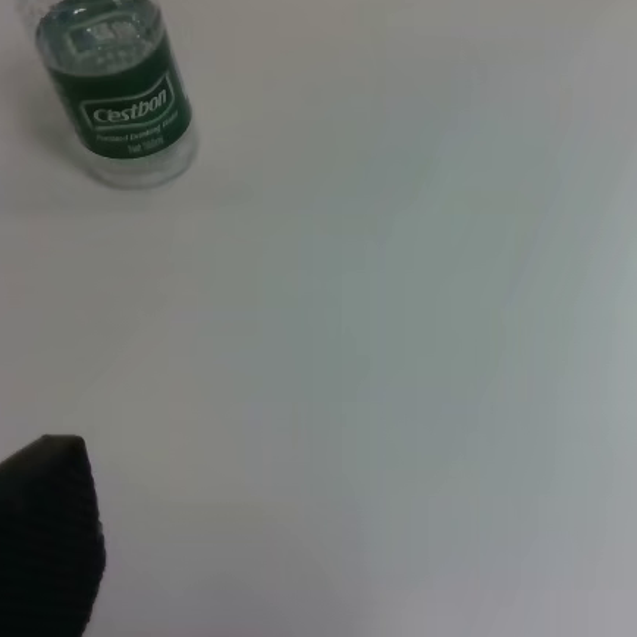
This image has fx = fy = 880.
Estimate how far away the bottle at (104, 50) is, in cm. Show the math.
True size ≈ 4.9 cm
Opposite edges: (47, 69), (166, 31)
Size in the image = sqrt((166 - 47)^2 + (69 - 31)^2) = 125 px
Depth = focal length * true size / size in the image = 880 * 4.9 / 125 = 34.5 cm
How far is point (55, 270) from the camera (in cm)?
39.6
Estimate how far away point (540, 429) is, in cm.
35.5
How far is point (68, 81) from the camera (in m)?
0.36
